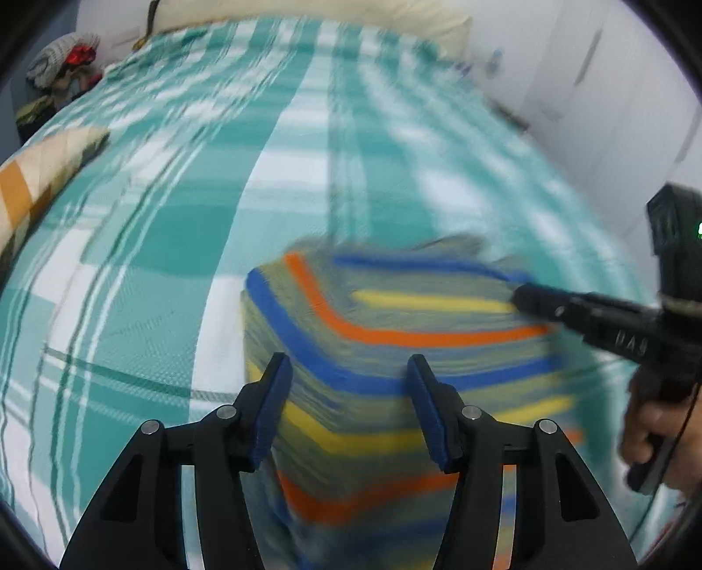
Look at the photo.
Looking at this photo, what's the depth of the point at (262, 328)?
=> 12.7 cm
Between the point at (199, 447) and the point at (300, 481), which is at greater depth?
=> The point at (300, 481)
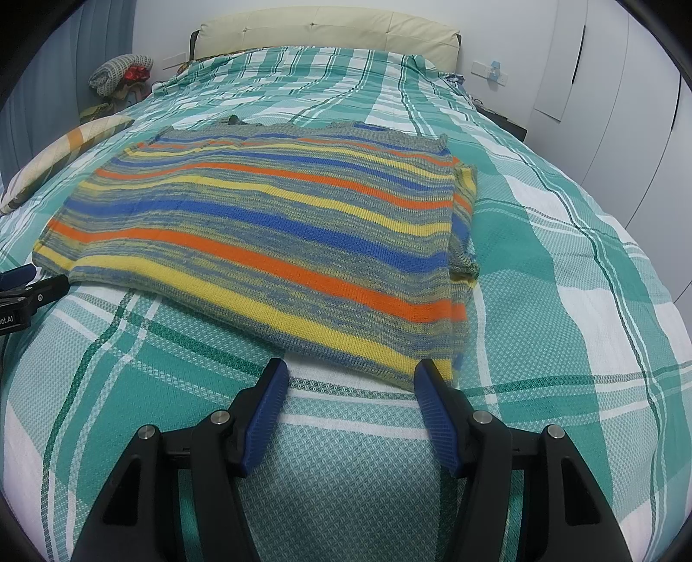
Looking at this photo, what's the depth of the point at (194, 164)?
=> 16.1 cm
Between the point at (320, 224) and the point at (429, 338), which is at greater depth?
=> The point at (320, 224)
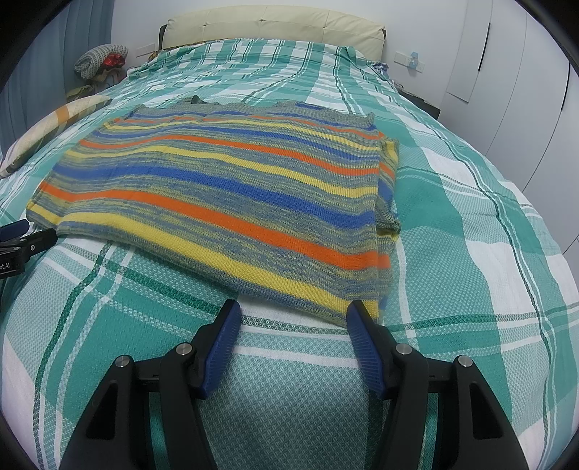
Looking at this photo, what's the depth of the point at (246, 141)?
=> 16.5 cm
Between the point at (352, 417) and the point at (106, 227), which is at greater depth?
=> The point at (106, 227)
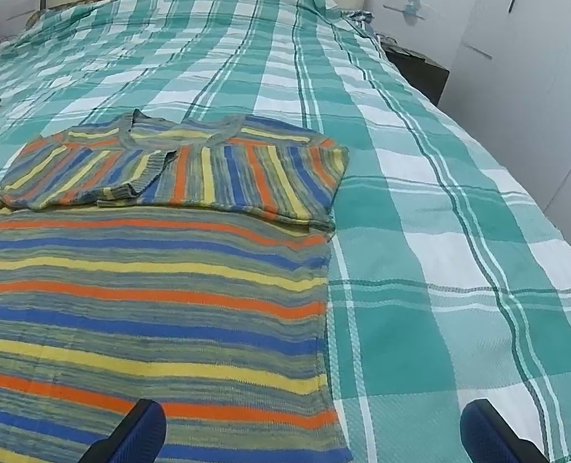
Looking at this photo, what's the depth of the point at (326, 286)?
=> 26.3 cm
Between the point at (550, 140) and the point at (256, 199), which is at greater depth?
=> The point at (550, 140)
